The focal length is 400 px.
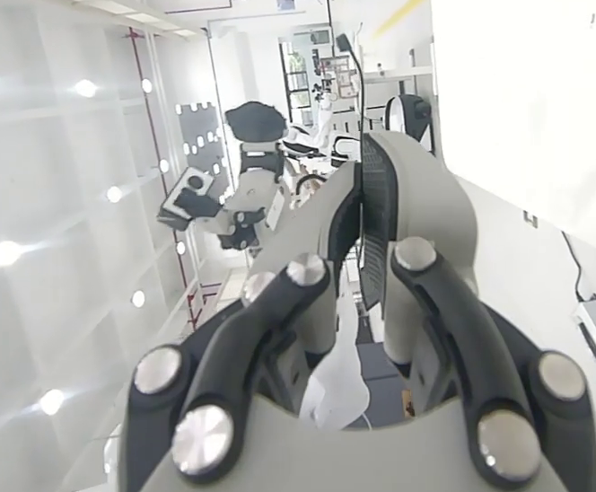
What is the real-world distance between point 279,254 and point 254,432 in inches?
1.59

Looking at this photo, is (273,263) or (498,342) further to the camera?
(273,263)

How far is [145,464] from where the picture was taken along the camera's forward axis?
0.242 ft

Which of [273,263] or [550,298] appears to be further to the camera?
[550,298]

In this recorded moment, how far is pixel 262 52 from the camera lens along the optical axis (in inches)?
259.09

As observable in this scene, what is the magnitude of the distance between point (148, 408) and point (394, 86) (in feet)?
12.33

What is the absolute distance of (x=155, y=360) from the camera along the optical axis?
0.08 meters

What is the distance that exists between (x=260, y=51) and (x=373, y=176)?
24.018 ft

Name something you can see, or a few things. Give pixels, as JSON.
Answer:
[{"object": "thin dark strand", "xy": [363, 95]}]

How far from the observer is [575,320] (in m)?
1.47

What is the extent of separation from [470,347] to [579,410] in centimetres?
1.9

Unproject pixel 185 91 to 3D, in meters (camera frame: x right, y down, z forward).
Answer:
(-1.969, -2.779, 7.028)

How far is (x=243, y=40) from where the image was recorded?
6560 mm

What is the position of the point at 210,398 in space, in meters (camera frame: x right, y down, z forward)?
(-0.013, 0.023, 0.073)

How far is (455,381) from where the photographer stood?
73mm

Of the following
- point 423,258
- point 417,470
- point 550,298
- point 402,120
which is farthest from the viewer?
point 402,120

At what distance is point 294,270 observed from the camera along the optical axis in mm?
92

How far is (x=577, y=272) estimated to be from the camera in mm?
1499
